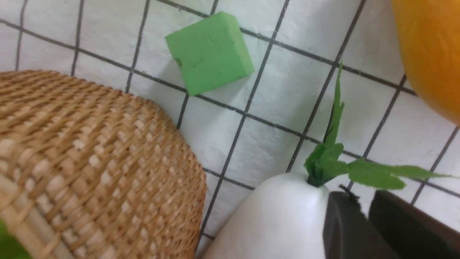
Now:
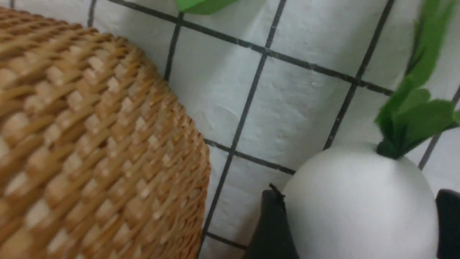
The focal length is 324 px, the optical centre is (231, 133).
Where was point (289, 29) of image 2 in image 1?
[260, 100]
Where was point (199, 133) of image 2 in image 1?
[199, 164]
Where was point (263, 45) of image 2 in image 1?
[243, 110]
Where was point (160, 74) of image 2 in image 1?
[174, 124]
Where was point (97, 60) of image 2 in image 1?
[141, 124]
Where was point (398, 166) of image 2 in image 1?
[317, 191]
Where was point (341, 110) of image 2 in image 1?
[294, 153]
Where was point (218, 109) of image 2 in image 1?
[212, 148]
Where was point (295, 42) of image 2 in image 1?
[264, 109]
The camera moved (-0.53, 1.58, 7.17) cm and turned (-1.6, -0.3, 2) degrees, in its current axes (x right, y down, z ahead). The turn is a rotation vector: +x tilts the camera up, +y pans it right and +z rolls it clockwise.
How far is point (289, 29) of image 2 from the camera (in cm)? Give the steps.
Match in image 1: (260, 100)
Lens distortion: small
With the camera's turn undone = (260, 100) rotated by (1.6, 0.3, -2) degrees = (260, 90)
Shift in y = 90 - 29 = 61 px
Pixels from centre = 90 - 133 = -43 px
Depth = (focal length * move down - pixels from centre * move ahead) / shift = (324 * 1.58 - (-43) * 7.17) / 61 = (511.92 - (-308.31)) / 61 = 820.23 / 61 = 13.4 cm
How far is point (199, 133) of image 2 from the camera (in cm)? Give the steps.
Match in image 1: (199, 164)
Lens distortion: small
With the camera's turn undone = (199, 164) rotated by (1.6, 0.3, -2) degrees = (202, 156)
Shift in y = 156 - 133 = 23 px
Pixels from centre = 156 - 133 = 23 px
Depth = (focal length * move down - pixels from centre * move ahead) / shift = (324 * 1.58 - 23 * 7.17) / 23 = (511.92 - 164.91) / 23 = 347.01 / 23 = 15.1 cm
